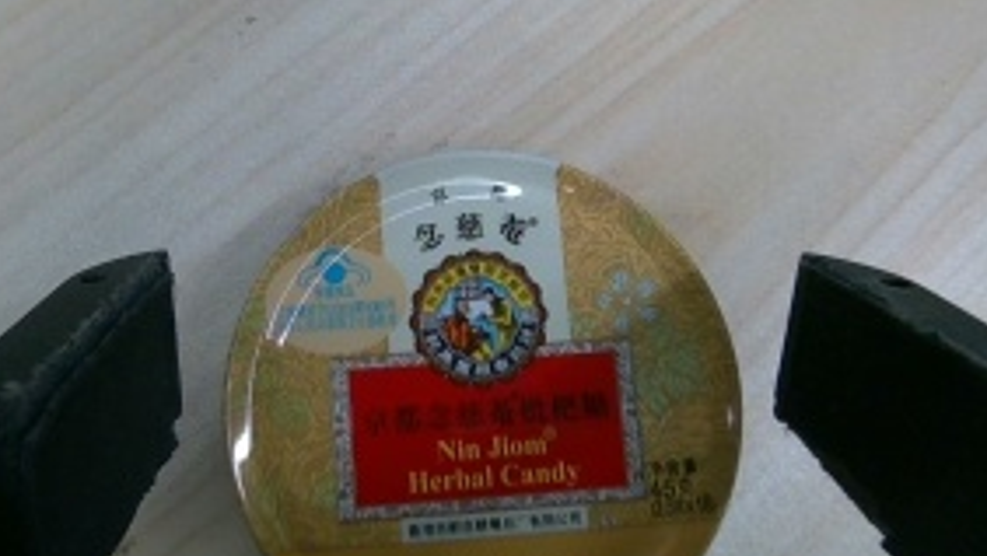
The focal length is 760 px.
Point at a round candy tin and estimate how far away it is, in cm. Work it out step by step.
Location: (488, 424)
Endpoints: (229, 407), (736, 407)
Apparent size = 736 − 229 = 507 px
True size ≈ 6.8 cm
Depth = focal length × true size ÷ apparent size = 760 × 6.8 ÷ 507 = 10.2 cm
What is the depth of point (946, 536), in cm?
7.1
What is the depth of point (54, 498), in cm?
6.5
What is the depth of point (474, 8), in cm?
13.5
